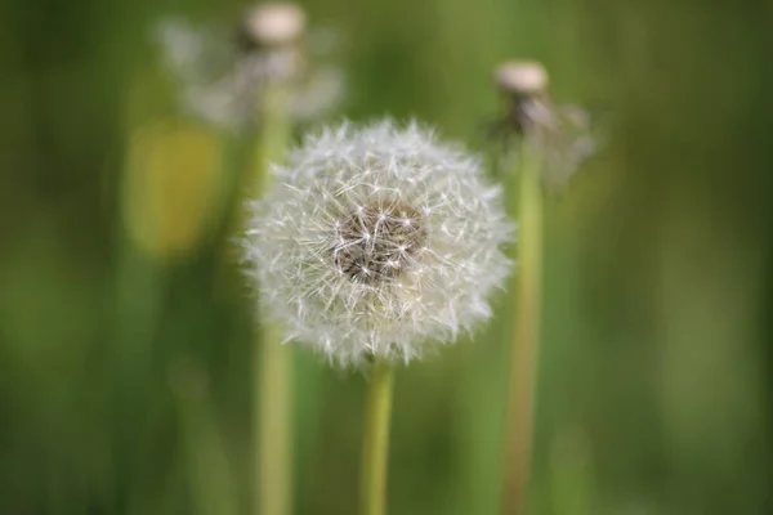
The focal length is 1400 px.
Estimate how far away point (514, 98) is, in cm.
25.4
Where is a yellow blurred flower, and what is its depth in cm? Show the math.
Pixel: (171, 187)
Edges: (165, 260), (178, 121)
Size in pixels = sqrt((178 - 165)^2 + (260 - 121)^2) = 140 px
True size ≈ 3.6 cm
Distance from the camera = focal length * true size / size in pixels = 1400 * 3.6 / 140 = 36.0 cm
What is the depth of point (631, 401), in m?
0.339
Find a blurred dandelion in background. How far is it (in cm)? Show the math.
Pixel: (544, 122)
Edges: (501, 65), (576, 170)
Size in pixels = sqrt((576 - 501)^2 + (170 - 65)^2) = 129 px
True size ≈ 2.4 cm
Distance from the camera = focal length * true size / size in pixels = 1400 * 2.4 / 129 = 26.0 cm
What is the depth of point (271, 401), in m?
0.277
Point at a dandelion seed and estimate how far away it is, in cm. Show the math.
Pixel: (378, 242)
Edges: (246, 252), (512, 234)
Size in pixels = sqrt((512 - 246)^2 + (252 - 234)^2) = 267 px
True size ≈ 4.3 cm
Distance from the camera = focal length * true size / size in pixels = 1400 * 4.3 / 267 = 22.5 cm
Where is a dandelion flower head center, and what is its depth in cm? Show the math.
Pixel: (378, 241)
Edges: (334, 262), (424, 220)
Size in pixels = sqrt((424 - 334)^2 + (262 - 220)^2) = 99 px
True size ≈ 1.6 cm
Distance from the camera = focal length * true size / size in pixels = 1400 * 1.6 / 99 = 22.6 cm
